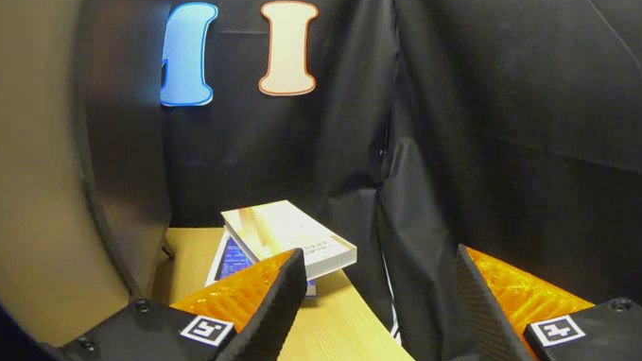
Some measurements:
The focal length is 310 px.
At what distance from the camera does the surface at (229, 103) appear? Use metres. about 0.772 m
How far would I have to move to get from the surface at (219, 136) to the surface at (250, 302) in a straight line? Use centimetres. about 75.1 cm
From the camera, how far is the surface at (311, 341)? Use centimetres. about 45.9 cm
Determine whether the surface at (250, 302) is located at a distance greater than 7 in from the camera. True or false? false
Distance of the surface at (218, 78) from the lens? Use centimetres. about 73.7 cm
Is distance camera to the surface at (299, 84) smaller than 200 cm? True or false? true
